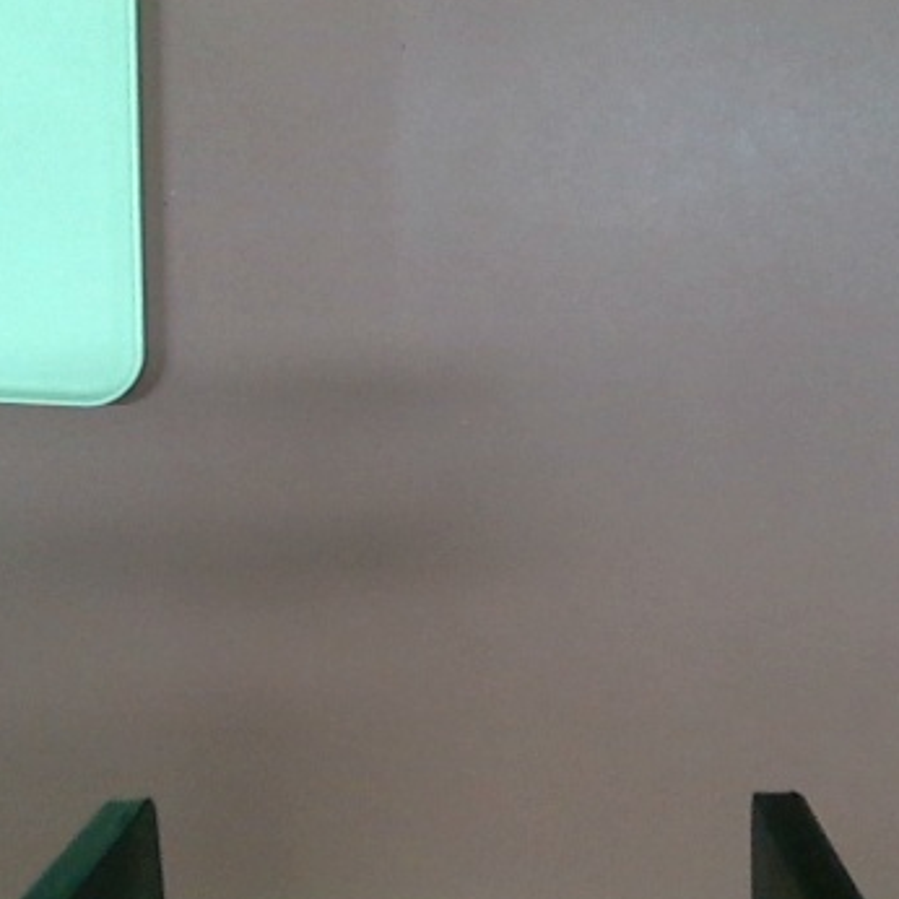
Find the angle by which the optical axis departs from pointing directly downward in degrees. 13
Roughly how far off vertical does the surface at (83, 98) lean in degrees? 89
